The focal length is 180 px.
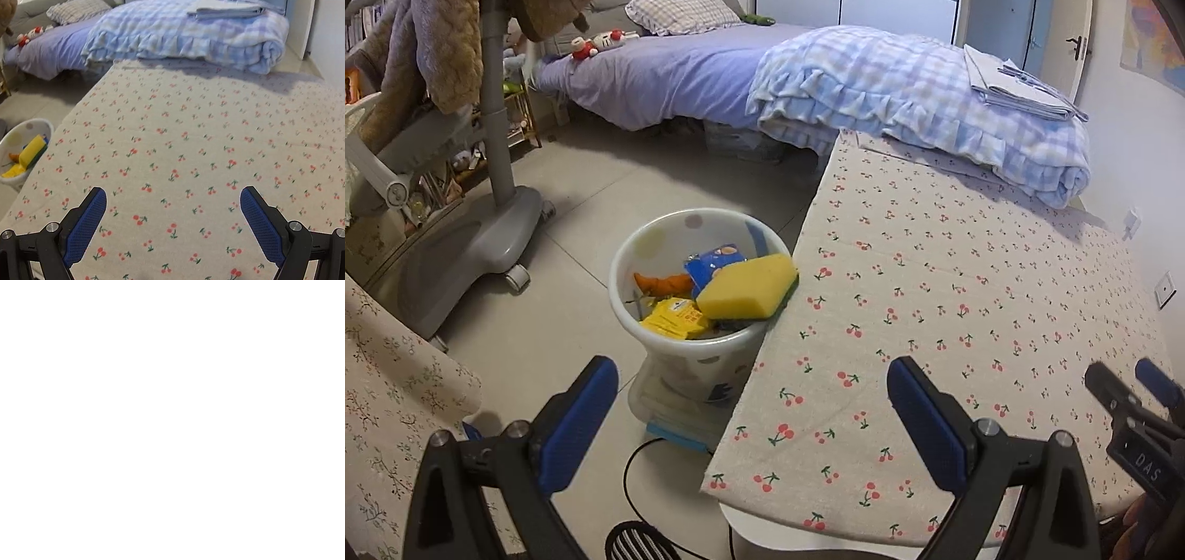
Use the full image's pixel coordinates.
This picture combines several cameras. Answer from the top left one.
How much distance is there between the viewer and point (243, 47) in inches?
15.64

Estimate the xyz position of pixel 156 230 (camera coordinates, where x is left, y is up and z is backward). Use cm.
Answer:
(2.0, -10.5, -19.4)

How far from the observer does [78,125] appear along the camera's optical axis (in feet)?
1.080

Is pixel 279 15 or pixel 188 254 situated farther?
pixel 279 15

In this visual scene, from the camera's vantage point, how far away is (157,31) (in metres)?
0.462

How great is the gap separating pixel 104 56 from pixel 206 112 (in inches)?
17.41

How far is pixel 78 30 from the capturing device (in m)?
0.721

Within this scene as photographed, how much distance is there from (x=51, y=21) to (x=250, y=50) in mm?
1799

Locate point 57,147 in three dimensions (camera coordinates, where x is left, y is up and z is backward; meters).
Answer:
(0.209, -0.013, -0.289)

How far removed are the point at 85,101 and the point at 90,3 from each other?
1797 millimetres

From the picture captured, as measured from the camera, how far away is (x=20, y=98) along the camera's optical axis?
108.3 centimetres

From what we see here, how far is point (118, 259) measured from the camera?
6.59 inches

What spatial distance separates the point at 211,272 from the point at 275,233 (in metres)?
0.136

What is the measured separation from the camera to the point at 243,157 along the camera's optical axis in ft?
0.880

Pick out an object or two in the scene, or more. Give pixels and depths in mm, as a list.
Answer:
- cherry-print tablecloth (202, 144): 290 mm

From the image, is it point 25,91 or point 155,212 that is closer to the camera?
point 155,212

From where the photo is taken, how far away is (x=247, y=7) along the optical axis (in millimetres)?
358

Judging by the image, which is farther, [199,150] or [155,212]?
[199,150]
